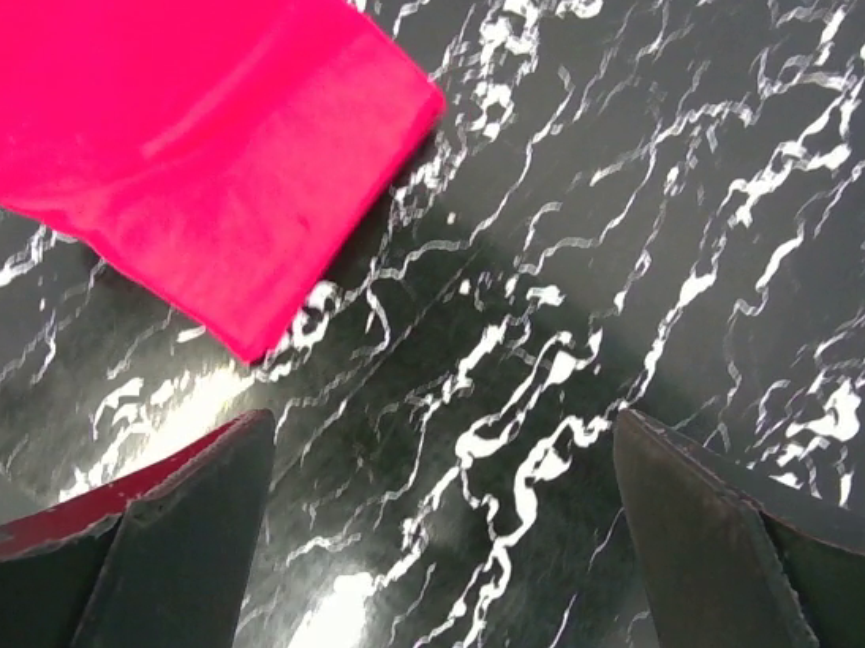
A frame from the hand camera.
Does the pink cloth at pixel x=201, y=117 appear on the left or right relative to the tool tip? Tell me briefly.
It's left for the pink cloth.
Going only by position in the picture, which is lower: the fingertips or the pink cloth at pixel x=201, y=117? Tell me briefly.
In the picture, the fingertips appear lower than the pink cloth at pixel x=201, y=117.
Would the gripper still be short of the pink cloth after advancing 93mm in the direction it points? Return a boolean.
True
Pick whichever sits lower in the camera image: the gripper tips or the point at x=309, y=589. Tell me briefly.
In the camera image, the point at x=309, y=589 appears lower than the gripper tips.
